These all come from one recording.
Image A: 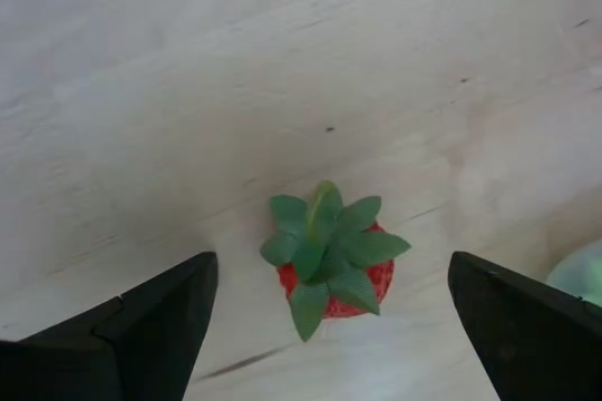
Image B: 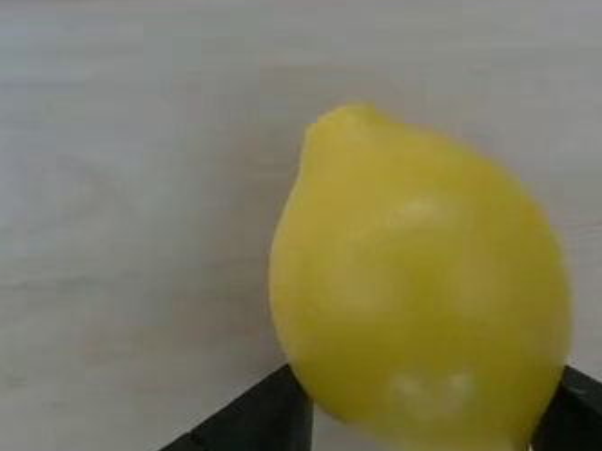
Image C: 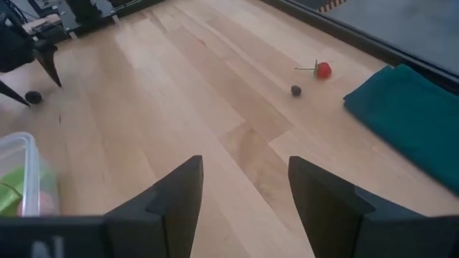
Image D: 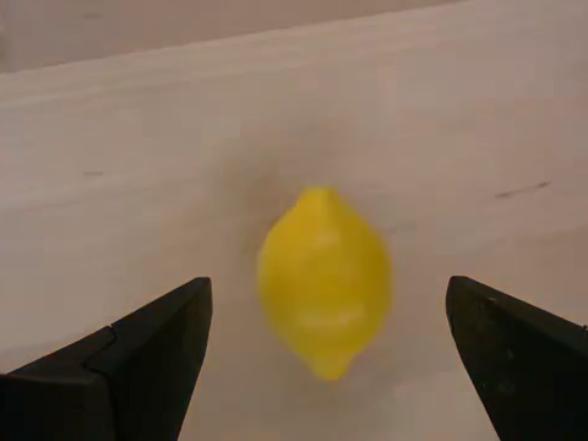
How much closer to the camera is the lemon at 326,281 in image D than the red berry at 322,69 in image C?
9 in
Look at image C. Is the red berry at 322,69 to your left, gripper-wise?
no
